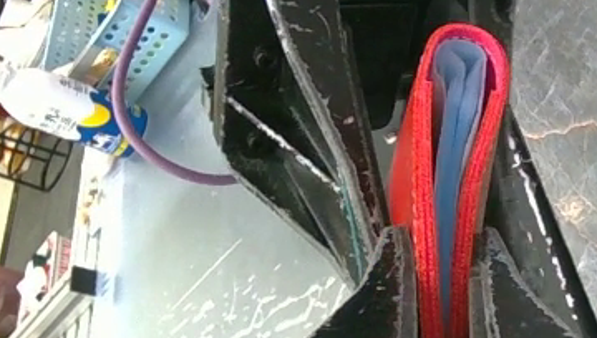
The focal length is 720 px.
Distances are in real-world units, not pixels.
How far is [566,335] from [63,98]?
765 millimetres

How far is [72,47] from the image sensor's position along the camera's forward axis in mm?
1013

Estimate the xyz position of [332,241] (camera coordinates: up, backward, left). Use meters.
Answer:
(-0.020, -0.202, -0.010)

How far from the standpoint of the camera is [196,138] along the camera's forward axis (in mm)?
723

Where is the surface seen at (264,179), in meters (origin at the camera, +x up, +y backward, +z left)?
(-0.003, -0.220, 0.009)

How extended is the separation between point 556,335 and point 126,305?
0.67 m

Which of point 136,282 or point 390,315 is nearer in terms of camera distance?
point 390,315

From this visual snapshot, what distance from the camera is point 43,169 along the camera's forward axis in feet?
14.60

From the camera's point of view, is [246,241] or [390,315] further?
[246,241]

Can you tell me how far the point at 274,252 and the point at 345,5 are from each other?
1.122 feet

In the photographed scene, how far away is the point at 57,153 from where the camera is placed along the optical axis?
4.32 metres

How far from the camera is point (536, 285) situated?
0.33 metres

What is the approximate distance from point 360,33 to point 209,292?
1.348 feet

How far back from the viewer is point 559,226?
33.0cm

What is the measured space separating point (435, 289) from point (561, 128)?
10.21 inches

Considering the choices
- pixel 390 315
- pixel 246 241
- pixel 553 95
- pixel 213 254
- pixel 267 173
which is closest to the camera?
pixel 390 315

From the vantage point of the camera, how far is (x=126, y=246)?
76.9 cm

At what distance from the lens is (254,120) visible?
0.22 m

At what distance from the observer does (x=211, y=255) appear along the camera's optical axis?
610mm

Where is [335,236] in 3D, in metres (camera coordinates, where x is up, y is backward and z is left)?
(-0.018, -0.200, -0.011)

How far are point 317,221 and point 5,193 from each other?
4.91 m

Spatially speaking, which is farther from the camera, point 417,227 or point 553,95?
point 553,95

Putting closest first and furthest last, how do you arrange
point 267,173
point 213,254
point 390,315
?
point 390,315
point 267,173
point 213,254
